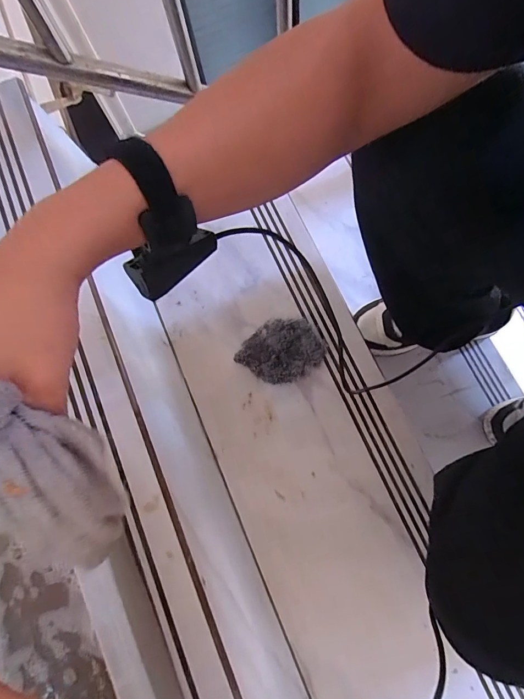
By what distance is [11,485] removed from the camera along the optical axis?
0.22 meters

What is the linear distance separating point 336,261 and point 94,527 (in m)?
0.70

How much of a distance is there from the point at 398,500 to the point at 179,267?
16.48 inches

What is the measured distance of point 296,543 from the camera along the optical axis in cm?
51.9

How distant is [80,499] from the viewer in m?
0.23

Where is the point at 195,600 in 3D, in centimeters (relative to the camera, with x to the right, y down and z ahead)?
(-5.5, 21.7, 34.3)

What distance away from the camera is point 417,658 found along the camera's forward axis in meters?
0.47

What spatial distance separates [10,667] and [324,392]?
16.71 inches

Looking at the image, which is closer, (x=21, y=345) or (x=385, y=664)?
(x=21, y=345)

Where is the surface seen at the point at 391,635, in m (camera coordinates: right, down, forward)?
(0.165, 0.359, 0.486)

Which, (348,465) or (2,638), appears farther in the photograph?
(348,465)

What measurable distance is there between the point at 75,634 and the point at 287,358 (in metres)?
0.38

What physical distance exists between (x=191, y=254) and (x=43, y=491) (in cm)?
18.7

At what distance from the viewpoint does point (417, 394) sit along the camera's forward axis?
0.74 meters

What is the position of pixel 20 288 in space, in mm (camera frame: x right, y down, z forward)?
(-131, -33, 224)

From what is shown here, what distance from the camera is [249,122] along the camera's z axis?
25.9 cm

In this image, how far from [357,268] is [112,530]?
27.18 inches

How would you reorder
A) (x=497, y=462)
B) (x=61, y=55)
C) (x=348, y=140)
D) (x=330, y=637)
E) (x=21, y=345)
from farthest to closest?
(x=330, y=637)
(x=61, y=55)
(x=497, y=462)
(x=348, y=140)
(x=21, y=345)

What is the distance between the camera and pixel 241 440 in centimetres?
55.9

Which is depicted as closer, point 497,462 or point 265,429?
point 497,462

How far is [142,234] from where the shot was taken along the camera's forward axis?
0.26 m

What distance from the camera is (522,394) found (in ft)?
2.30

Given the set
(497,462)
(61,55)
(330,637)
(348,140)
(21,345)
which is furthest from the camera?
(330,637)
